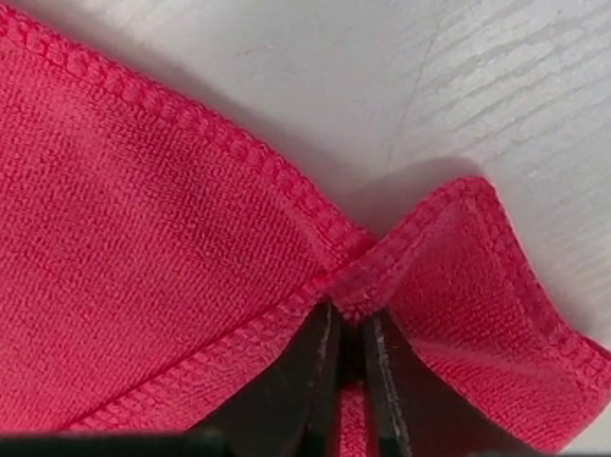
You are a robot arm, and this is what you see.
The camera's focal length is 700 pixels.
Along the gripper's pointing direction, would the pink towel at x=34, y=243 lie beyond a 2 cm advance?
no
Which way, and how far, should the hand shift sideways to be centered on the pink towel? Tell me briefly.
7 cm to the left, approximately.
